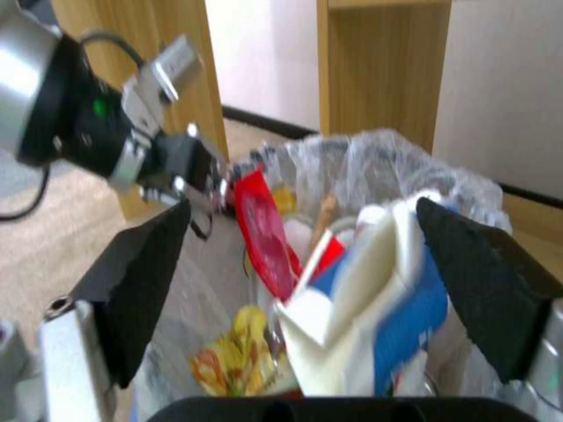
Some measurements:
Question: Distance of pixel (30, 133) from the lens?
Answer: 153 millimetres

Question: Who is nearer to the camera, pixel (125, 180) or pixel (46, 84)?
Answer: Pixel (46, 84)

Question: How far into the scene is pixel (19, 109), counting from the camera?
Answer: 148 millimetres

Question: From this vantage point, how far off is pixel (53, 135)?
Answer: 160 millimetres

